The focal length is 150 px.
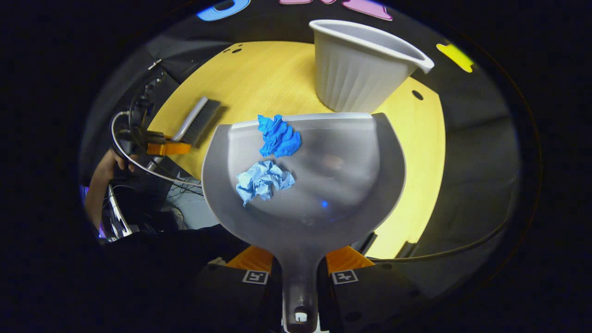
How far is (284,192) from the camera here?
0.148m

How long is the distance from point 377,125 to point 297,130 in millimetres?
93

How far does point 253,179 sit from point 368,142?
0.131 m

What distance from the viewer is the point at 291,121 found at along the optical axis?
0.152 meters

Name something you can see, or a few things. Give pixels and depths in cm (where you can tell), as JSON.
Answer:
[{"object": "light blue wad", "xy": [262, 179], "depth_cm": 14.9}, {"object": "dark blue paper wad", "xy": [279, 136], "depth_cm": 15.1}, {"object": "broom", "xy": [198, 119], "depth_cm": 17.5}, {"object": "grey dustpan", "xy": [338, 189], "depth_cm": 14.3}, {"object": "white ribbed bin", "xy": [358, 74]}]

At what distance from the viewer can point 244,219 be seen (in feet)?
0.429

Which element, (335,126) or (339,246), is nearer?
(339,246)

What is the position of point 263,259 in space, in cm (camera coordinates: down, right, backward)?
(7.4, -2.5, -8.8)

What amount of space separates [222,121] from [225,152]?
4.26 inches

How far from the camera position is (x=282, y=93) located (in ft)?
0.721

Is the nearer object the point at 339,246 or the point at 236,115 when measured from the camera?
the point at 339,246

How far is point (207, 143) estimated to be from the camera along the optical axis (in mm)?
223

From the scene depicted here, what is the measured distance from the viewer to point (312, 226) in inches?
5.17

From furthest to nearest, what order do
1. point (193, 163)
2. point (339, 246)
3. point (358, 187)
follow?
point (193, 163) → point (358, 187) → point (339, 246)

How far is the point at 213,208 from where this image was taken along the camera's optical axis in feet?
0.387

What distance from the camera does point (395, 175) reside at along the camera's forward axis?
0.387 ft

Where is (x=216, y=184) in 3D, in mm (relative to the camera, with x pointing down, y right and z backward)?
(17, -84, -139)

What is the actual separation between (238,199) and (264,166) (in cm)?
5.1
